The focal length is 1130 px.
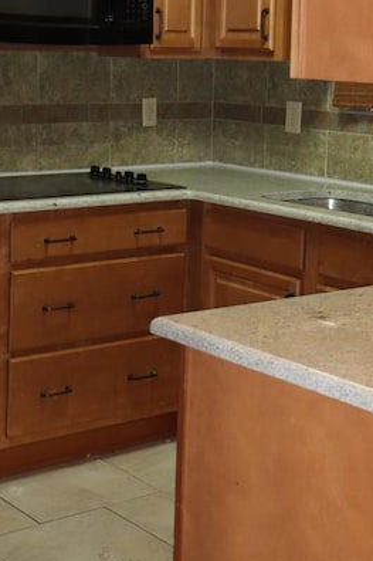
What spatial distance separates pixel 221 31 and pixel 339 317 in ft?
7.55

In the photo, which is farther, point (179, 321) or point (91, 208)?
point (91, 208)

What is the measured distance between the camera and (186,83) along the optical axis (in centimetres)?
463

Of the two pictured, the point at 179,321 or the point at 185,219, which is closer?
the point at 179,321

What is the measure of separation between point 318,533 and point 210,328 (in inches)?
14.6

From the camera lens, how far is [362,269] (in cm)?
340

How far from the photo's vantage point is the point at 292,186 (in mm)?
4116

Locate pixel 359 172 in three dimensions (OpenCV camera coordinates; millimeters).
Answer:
(627, -393, 4134)

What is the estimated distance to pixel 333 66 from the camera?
2057mm

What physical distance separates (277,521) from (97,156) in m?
2.65

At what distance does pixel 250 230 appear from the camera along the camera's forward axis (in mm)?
3765

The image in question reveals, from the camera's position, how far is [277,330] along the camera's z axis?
6.49 ft

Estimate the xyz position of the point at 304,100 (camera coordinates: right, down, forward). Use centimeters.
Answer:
(45, -69, 431)

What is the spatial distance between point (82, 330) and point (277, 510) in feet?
6.39

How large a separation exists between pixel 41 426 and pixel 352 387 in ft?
7.28

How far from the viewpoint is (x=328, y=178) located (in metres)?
4.24

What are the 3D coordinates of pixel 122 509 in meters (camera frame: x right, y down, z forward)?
(-0.20, 0.69, 3.56)

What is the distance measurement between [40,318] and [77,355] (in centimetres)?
21

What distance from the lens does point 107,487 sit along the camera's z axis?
3.72 metres

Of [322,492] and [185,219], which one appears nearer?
[322,492]

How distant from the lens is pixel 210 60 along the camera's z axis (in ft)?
15.3
